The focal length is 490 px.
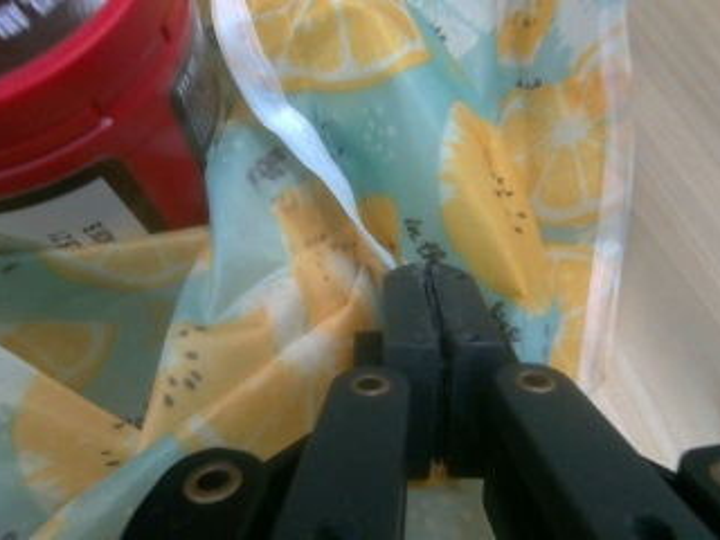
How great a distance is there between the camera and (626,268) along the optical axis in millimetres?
141

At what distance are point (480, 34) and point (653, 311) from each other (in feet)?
0.33

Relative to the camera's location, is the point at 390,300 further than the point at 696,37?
No

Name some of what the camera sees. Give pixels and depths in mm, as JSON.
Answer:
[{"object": "jar", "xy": [39, 102], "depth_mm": 58}, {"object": "cloth", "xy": [462, 223], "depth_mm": 101}]

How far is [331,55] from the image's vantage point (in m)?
0.13

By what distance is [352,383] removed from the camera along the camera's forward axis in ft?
0.22

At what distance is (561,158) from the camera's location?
0.14m

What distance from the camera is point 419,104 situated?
0.381 ft

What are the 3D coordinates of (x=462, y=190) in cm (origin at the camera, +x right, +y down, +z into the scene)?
(2.1, -1.7, 10.1)

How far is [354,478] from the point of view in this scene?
0.169 ft

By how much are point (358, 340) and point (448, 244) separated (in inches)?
1.20

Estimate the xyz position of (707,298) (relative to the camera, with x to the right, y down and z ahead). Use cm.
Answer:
(10.3, 0.8, 14.1)

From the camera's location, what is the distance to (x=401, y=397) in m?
0.07

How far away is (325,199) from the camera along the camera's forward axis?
0.344 feet

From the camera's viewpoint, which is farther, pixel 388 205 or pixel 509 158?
pixel 509 158

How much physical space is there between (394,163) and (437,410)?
0.06 metres

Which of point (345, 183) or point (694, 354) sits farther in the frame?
point (694, 354)

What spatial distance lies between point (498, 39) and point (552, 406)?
133 millimetres
